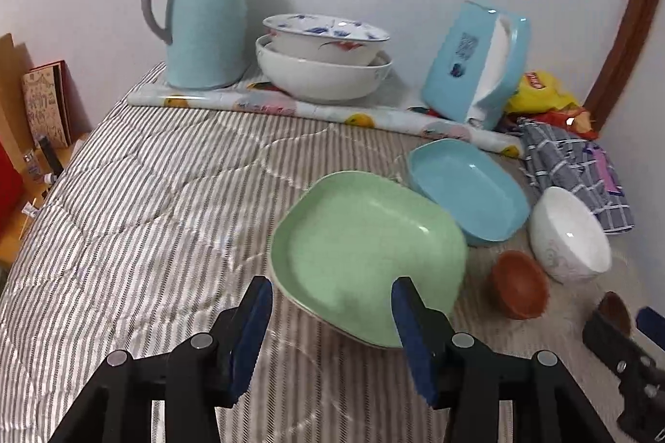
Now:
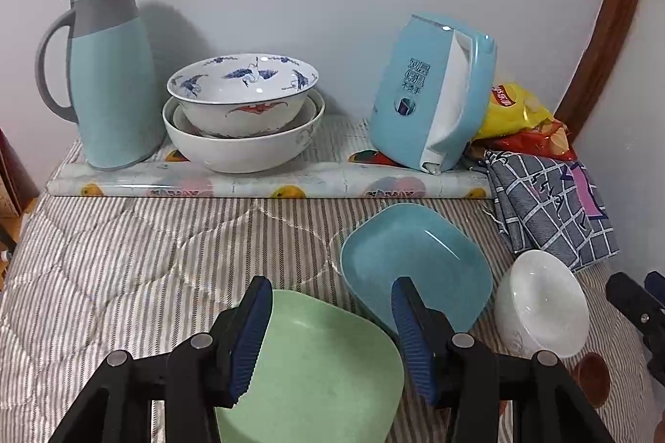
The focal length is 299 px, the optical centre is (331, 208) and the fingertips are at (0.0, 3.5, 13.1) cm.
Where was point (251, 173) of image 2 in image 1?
[329, 101]
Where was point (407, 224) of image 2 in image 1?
[457, 158]
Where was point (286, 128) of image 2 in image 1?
[366, 66]
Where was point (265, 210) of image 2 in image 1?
[339, 132]
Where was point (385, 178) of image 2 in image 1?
[440, 122]
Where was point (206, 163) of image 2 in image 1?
[289, 90]
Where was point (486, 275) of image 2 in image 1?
[523, 203]
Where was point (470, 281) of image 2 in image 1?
[510, 207]
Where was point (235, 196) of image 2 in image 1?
[313, 118]
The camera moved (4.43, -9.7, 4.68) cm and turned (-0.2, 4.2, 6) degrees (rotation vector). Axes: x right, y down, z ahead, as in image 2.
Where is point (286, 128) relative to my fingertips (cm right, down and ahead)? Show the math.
Match in image 1: (366, 66)
Lens distortion: too large to triangulate
Depth ≈ 32.9 cm
Right of the camera ≈ -5.2 cm
Down from the camera ≈ -9.1 cm
Offset = (right, down, depth) - fingertips = (-5.2, -9.1, 32.9) - (0.0, 3.5, 13.1) = (-5.2, -12.6, 19.8) cm
Between the fingers? no
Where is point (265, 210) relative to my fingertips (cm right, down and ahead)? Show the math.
Match in image 1: (339, 132)
Lens distortion: small
Corrected for the turn = (339, 132) rotated by (0.2, -4.2, -6) degrees = (309, 131)
Disparity in y = 131 - 210 = -79 px
Pixels from centre = 131 - 208 = -77 px
Depth = (focal length * move down - pixels from centre * move ahead) / disparity = (299 * (-9.7) - (-77) * 4.68) / (-79) = (-2900.3 - (-360.36)) / (-79) = -2539.94 / (-79) = 32.2 cm
Right of the camera ≈ -7.3 cm
Down from the camera ≈ 0.3 cm
Offset = (right, down, depth) - fingertips = (-7.3, 0.3, 32.2) - (0.0, 3.5, 13.1) = (-7.3, -3.2, 19.1) cm
Between the fingers? no
